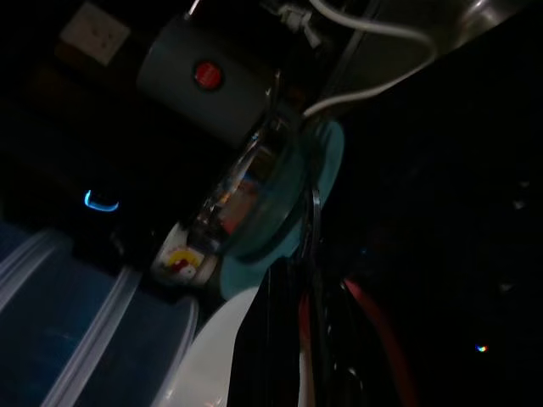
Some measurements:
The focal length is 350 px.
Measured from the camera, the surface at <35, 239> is 40.6 centimeters away.
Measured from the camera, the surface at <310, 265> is 10.1 centimeters away.
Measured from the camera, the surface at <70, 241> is 44.8 centimeters away.
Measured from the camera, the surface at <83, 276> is 46.3 centimeters away.
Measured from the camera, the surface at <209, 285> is 54.3 centimeters away.
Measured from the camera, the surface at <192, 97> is 56.4 centimeters away.
